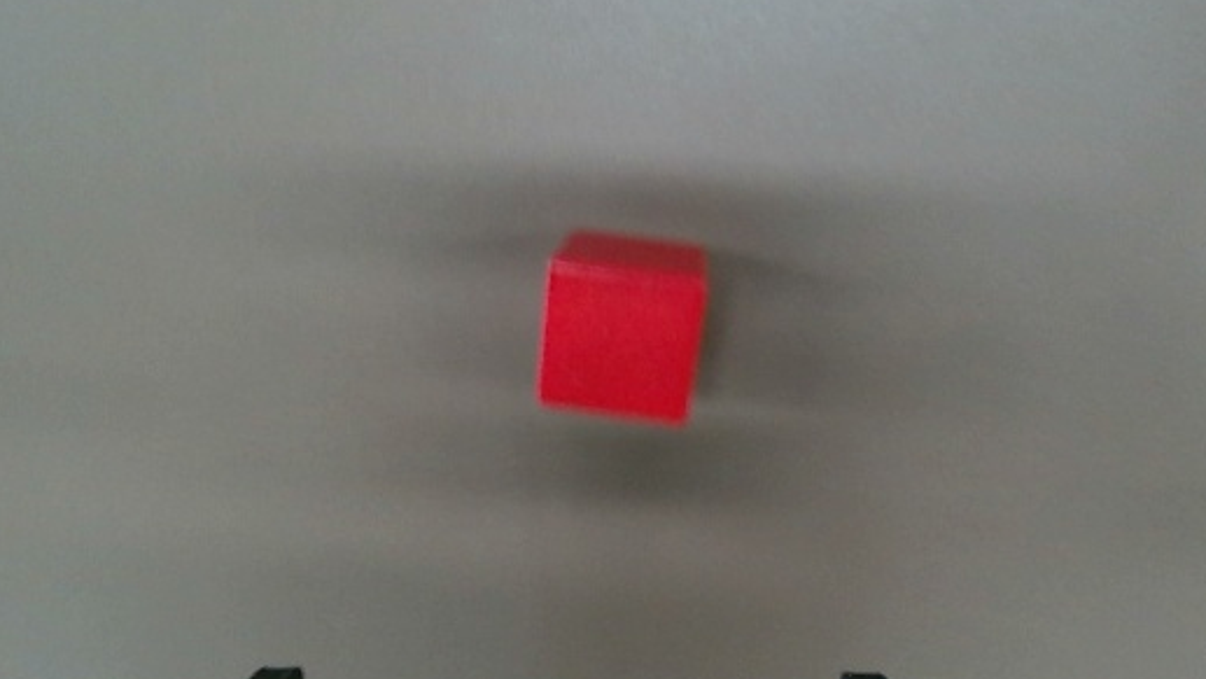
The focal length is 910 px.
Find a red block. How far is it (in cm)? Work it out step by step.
Pixel: (628, 327)
Edges: (542, 317), (704, 337)
Span in pixels = sqrt((704 - 542)^2 + (337 - 317)^2) = 163 px
Actual span: about 5.0 cm
Depth = focal length * actual span / span in pixels = 910 * 5.0 / 163 = 27.9 cm
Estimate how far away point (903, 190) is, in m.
0.306
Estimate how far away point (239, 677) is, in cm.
39.3
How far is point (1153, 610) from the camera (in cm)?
34.9
